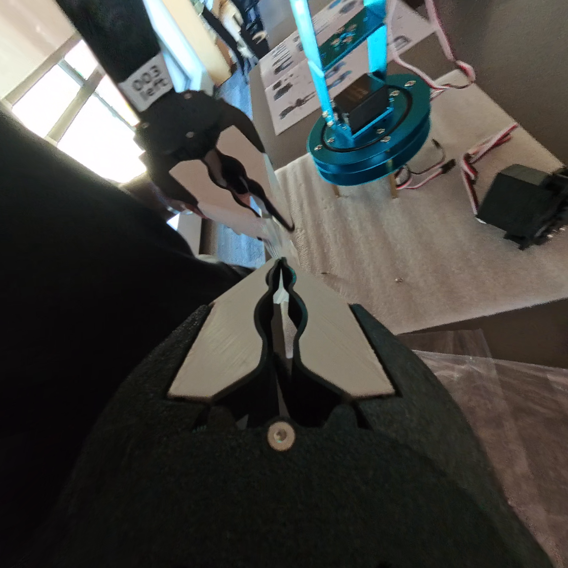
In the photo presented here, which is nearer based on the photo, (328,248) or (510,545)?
(510,545)

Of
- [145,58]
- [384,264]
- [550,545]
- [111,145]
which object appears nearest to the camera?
[550,545]

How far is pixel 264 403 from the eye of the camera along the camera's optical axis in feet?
0.778

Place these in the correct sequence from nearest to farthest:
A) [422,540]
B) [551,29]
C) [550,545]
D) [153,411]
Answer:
[422,540], [153,411], [550,545], [551,29]

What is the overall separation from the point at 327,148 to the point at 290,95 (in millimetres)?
351

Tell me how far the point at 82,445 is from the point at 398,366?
229 millimetres

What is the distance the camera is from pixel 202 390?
6.5 centimetres

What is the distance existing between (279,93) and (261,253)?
1.432m

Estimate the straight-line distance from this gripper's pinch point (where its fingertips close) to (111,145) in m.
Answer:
2.843

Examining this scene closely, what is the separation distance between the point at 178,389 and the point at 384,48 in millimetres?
283

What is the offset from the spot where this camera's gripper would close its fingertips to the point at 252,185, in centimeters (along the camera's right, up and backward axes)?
(-2.3, 5.9, -2.7)

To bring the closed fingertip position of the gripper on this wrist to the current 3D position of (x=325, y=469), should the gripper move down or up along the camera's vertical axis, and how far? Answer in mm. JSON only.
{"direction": "down", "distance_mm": 51}

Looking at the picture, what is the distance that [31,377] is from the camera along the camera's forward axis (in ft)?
0.523

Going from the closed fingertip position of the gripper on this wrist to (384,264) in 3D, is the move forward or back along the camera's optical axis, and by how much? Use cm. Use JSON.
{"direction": "forward", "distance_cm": 9.2}

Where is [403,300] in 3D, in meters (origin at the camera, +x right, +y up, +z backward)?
(0.111, -0.015, -0.221)

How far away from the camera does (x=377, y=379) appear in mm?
67

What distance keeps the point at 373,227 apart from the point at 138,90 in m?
0.243

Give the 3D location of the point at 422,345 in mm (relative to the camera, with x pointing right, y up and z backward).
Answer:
(117, -52, -201)

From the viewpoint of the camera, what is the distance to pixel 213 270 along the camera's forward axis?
0.331 metres

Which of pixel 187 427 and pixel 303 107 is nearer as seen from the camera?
pixel 187 427

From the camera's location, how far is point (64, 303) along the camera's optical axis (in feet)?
0.616

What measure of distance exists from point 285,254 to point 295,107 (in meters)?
0.442

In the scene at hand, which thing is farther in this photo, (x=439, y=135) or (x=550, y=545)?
(x=439, y=135)

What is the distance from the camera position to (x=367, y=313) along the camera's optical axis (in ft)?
0.299

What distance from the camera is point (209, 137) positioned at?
0.639 ft

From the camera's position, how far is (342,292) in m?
0.253

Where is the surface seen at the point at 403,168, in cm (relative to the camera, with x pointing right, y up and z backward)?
(13.8, 13.4, -27.5)
